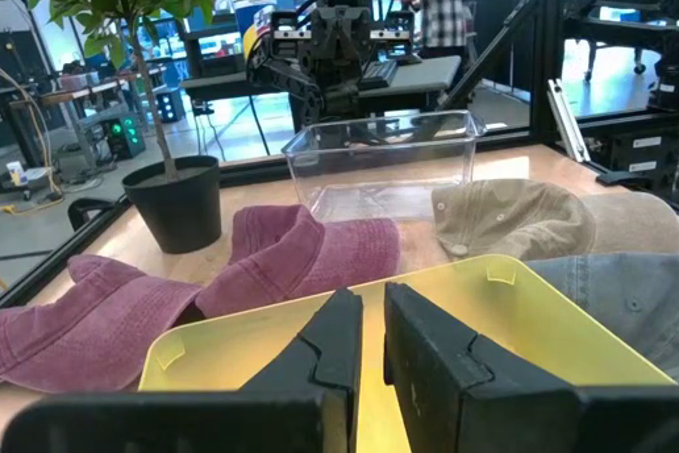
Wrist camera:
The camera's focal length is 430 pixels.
Question: If this photo were mirrored left to right, would the grey hat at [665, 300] end up on the left half?
Answer: yes

Question: With 12 o'clock as straight ahead, which is closer to the direction of the grey hat for a viewer at the camera looking where it looks: 3 o'clock or 9 o'clock?
Answer: 3 o'clock

Question: Does a band rising from the image's bottom edge touch the beige cap at [590, 228] before it touches the grey hat?
Answer: no

